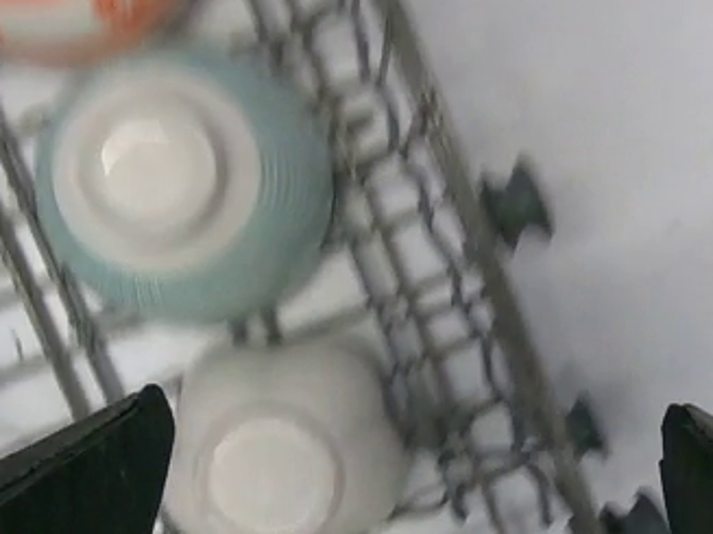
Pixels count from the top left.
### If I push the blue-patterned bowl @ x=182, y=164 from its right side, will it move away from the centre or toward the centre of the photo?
away from the centre

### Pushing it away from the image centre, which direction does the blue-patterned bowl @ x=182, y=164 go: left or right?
left

